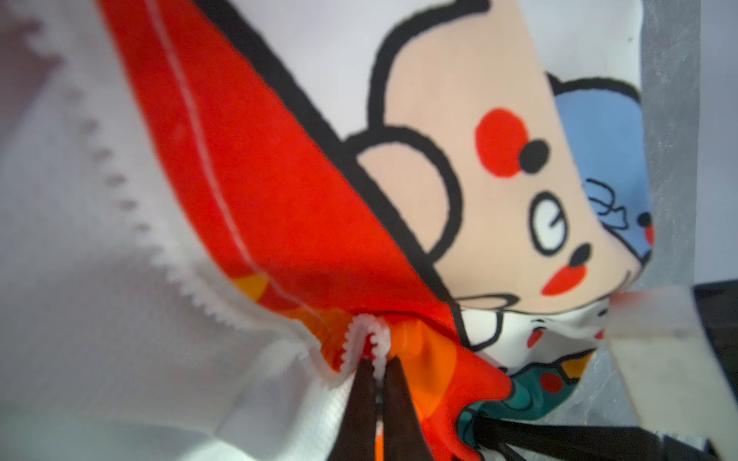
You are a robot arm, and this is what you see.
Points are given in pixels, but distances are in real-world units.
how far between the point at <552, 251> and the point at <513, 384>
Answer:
Looks like 9.2 cm.
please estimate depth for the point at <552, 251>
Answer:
Around 6.2 cm.
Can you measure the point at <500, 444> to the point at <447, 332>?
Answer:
8.5 cm or so.
